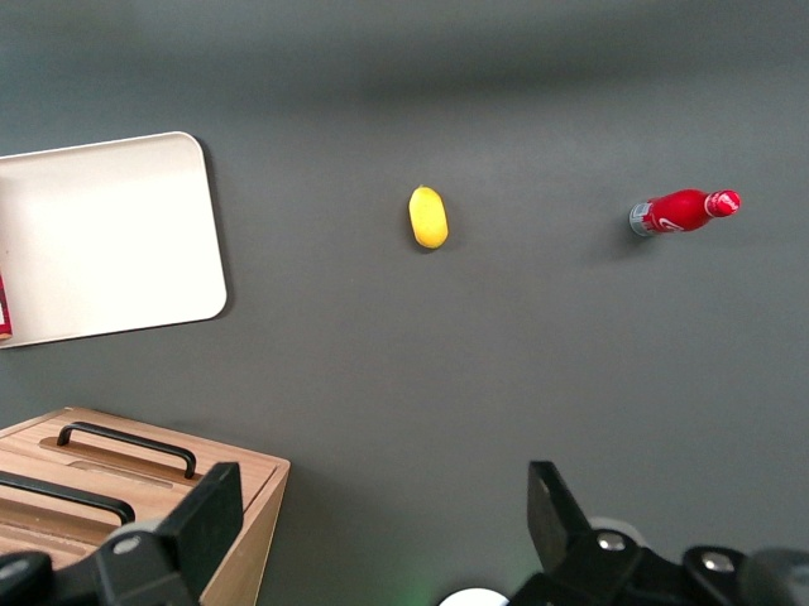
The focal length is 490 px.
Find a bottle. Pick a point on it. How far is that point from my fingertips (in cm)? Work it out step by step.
Where the fingertips would meet: pixel (379, 471), depth: about 15.5 cm
Bottle: pixel (687, 208), depth: about 56.1 cm
Ahead = object depth - fingertip depth = 56.1 - 15.5 = 40.6 cm
Right of the fingertips: about 33.1 cm
Down from the fingertips: about -16.4 cm
Distance = sqrt(ahead^2 + right^2 + down^2) = sqrt(40.6^2 + 33.1^2 + (-16.4)^2) = 54.9 cm
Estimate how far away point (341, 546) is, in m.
0.72
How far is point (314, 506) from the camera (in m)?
0.72
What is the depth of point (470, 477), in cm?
71.5
